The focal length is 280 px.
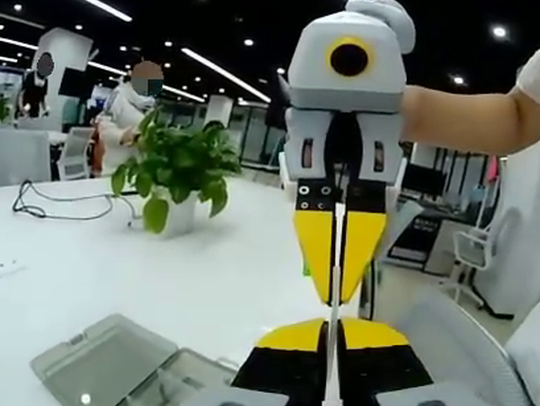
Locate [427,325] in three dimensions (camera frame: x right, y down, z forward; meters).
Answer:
(0.175, 0.147, 0.263)

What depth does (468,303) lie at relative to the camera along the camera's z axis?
1.914 meters

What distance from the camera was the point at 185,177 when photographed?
663 millimetres

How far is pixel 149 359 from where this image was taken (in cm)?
26.2

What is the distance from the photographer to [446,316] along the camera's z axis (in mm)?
243

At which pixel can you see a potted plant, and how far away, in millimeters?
(172, 163), 648 millimeters

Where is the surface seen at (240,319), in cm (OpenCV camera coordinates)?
(-5.4, 18.7, 42.5)

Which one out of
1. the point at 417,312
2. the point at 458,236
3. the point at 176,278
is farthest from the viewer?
the point at 458,236

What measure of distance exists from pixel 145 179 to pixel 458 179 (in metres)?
4.421

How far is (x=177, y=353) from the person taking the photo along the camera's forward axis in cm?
26.6

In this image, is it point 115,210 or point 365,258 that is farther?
point 115,210

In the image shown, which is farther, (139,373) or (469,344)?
(139,373)

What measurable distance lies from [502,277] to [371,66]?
2.506 metres

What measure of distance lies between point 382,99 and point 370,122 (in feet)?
0.057

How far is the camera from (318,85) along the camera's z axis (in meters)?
0.163

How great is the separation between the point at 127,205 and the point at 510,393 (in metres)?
1.001

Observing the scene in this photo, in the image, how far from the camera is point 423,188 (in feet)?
9.990

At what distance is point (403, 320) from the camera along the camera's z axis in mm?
309
